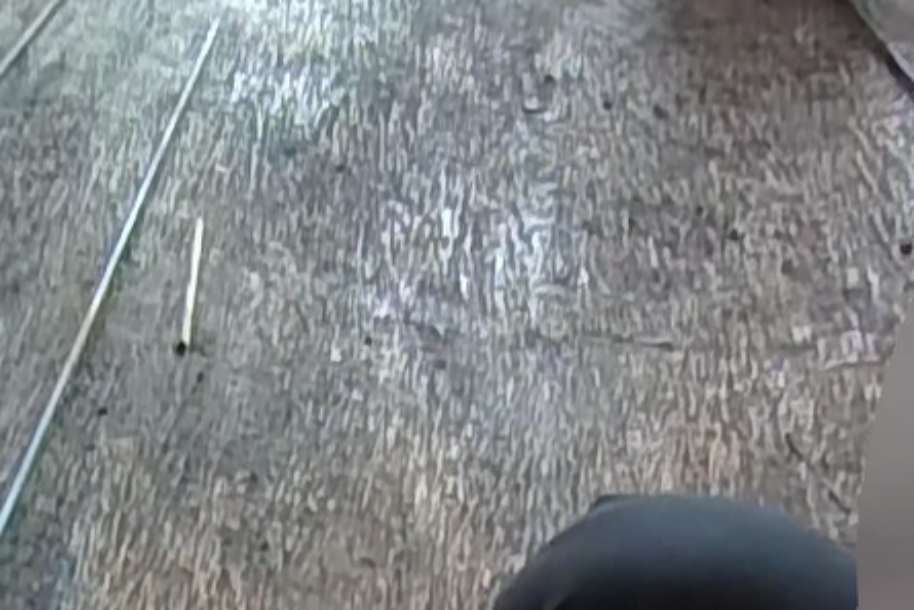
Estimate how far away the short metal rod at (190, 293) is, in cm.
135.1
